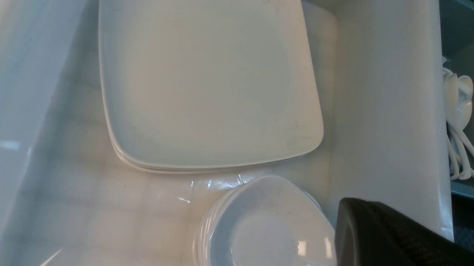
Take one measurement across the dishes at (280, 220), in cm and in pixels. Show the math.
Actual size ≈ 12.7 cm
Edge pixels: (202, 220), (328, 220)
Size in pixels = 328 − 202 = 126 px
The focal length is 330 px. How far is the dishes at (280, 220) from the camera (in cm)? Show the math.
Distance = focal length × actual size / size in pixels = 330 × 12.7 / 126 = 33.3 cm
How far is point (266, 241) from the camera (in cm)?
33.2
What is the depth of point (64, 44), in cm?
35.3
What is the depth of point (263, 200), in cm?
33.7
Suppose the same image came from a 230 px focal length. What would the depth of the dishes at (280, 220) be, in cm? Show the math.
Distance = focal length × actual size / size in pixels = 230 × 12.7 / 126 = 23.2 cm
